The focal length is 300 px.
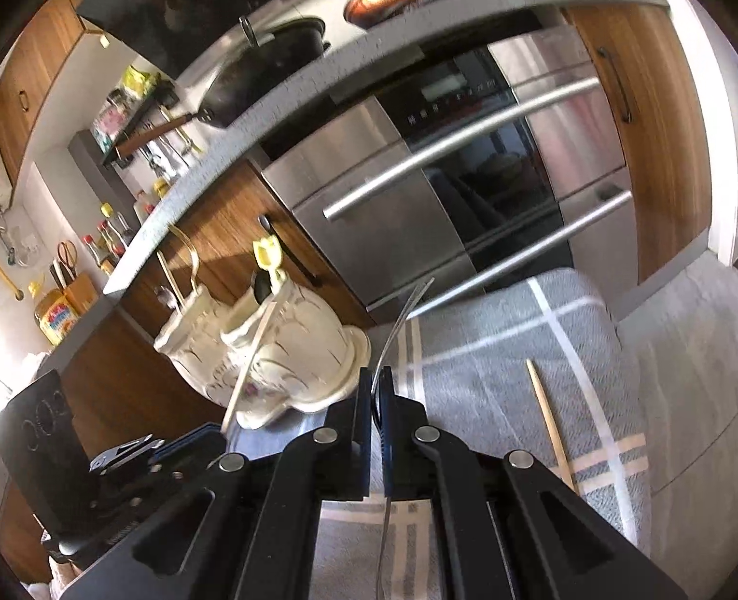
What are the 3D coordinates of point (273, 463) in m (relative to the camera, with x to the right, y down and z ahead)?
(-0.027, 0.045, 0.071)

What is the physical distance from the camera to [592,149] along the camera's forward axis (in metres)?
0.357

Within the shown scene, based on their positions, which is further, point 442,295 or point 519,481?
point 442,295

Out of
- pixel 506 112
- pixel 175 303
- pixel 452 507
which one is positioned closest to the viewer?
pixel 452 507

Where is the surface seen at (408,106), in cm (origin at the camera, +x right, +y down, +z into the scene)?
(5.4, -27.0, 34.9)

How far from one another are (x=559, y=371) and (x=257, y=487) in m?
0.184

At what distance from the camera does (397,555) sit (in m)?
0.131

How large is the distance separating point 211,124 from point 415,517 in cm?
78.0

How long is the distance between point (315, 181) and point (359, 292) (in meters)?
0.204

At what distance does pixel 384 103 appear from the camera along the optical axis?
34.6 centimetres

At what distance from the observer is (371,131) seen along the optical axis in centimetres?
36.9

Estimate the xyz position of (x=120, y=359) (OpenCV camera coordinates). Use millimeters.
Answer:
(-543, 127, 471)

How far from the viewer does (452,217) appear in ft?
1.452

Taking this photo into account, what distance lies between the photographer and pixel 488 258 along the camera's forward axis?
479mm

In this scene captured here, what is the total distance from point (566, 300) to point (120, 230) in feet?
3.471

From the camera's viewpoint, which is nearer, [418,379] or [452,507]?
[452,507]

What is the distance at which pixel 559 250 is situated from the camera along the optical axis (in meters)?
0.458

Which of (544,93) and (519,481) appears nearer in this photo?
(519,481)

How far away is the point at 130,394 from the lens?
18.07 inches

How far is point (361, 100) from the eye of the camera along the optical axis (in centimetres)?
35.5

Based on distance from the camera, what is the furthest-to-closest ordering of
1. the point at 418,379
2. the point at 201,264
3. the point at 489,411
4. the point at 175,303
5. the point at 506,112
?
the point at 201,264 > the point at 506,112 > the point at 175,303 > the point at 418,379 > the point at 489,411

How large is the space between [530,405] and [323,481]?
150mm

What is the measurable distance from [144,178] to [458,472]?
1.297m
